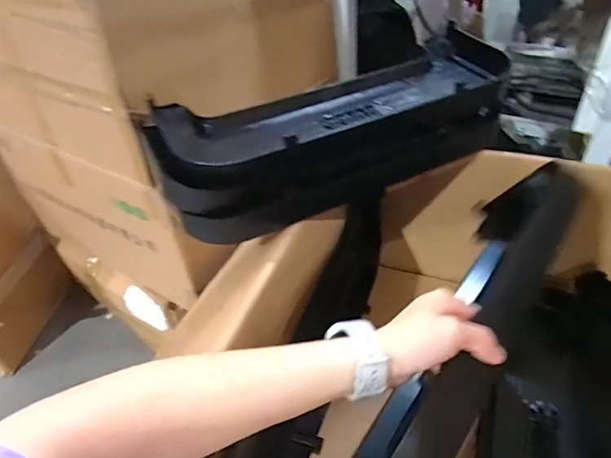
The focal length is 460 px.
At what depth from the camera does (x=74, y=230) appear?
3.303ft

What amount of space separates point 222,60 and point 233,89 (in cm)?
4.5

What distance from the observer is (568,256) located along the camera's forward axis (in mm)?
697

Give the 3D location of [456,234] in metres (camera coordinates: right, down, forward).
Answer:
(0.229, 0.008, 0.698)

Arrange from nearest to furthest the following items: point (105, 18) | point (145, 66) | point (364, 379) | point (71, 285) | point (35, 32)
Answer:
point (364, 379) → point (105, 18) → point (145, 66) → point (35, 32) → point (71, 285)

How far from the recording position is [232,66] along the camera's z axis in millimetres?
688

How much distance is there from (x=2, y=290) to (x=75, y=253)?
17.5cm

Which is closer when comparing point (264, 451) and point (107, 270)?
point (264, 451)

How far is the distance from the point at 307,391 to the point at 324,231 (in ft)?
1.20

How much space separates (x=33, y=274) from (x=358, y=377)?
3.465 ft

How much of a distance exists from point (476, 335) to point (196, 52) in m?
0.52

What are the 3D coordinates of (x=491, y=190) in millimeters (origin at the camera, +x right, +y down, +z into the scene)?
(265, -55, 655)

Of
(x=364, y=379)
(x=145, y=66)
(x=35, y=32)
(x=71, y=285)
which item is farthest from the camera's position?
(x=71, y=285)

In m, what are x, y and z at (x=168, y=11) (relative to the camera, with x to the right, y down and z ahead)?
(-0.177, -0.282, 0.595)

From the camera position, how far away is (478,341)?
0.35m

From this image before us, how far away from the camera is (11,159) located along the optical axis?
3.107ft

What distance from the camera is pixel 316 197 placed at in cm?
56.3

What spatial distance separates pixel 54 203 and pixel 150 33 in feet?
1.89

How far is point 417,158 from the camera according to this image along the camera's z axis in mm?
609

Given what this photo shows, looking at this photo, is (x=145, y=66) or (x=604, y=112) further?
(x=604, y=112)

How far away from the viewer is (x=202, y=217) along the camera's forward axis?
1.752 feet

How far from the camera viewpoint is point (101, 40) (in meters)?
0.53

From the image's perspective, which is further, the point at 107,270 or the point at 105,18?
the point at 107,270
